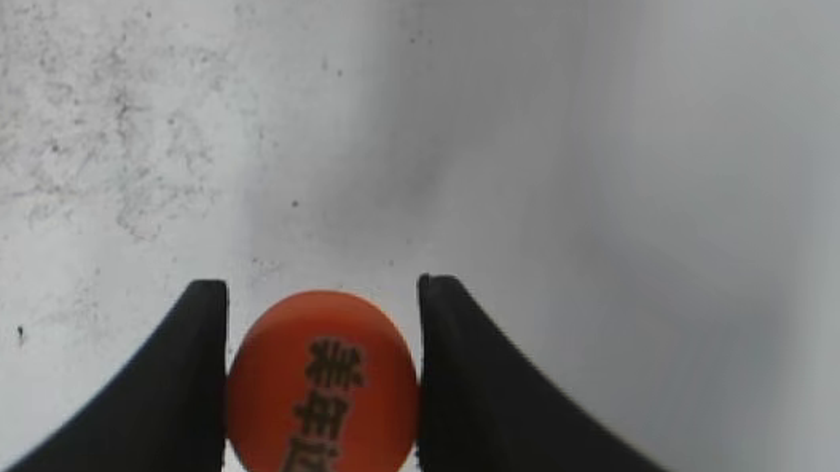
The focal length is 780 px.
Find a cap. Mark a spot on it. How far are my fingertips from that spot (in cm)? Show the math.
Where the fingertips would meet: at (326, 344), depth ≈ 12.1 cm
Cap: at (321, 396), depth ≈ 10.4 cm
Forward = object depth − fingertip depth = 10.4 − 12.1 = -1.7 cm
Right of the fingertips ≈ -0.1 cm
Down from the fingertips ≈ 0.3 cm
Distance = √(forward² + right² + down²) = √((-1.7)² + (-0.1)² + 0.3²) = 1.7 cm
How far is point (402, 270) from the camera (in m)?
0.162
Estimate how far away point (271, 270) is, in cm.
16.5
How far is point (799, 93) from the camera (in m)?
0.152
